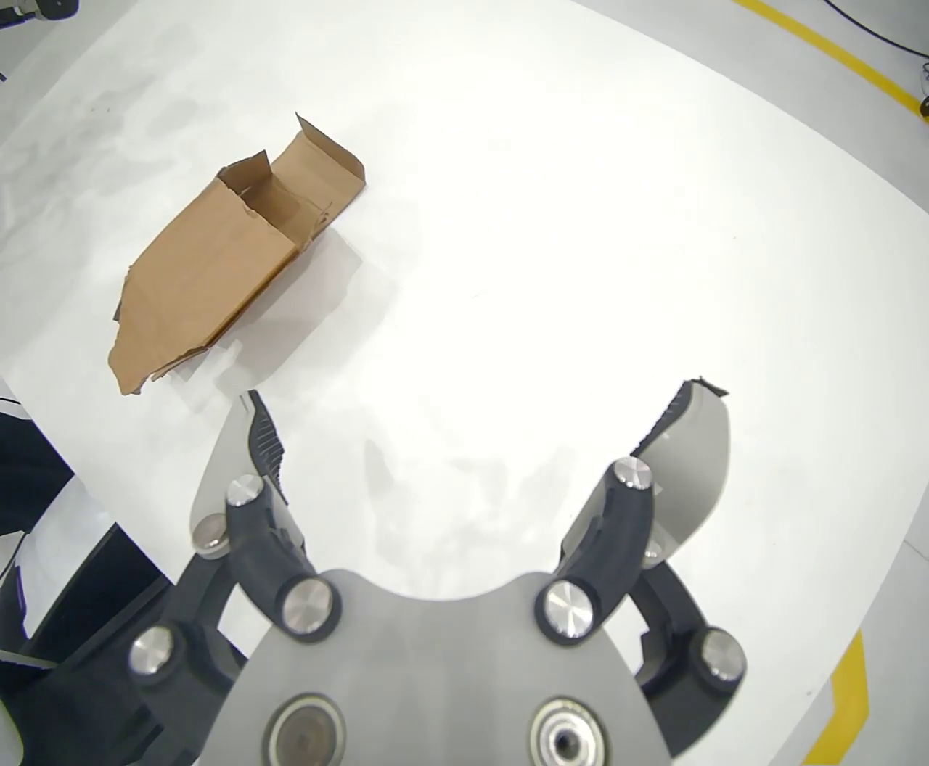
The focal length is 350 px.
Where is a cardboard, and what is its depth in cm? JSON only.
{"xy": [160, 296], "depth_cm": 20.5}
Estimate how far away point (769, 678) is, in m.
0.196
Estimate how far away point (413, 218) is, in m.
0.271
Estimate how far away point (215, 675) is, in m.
0.061
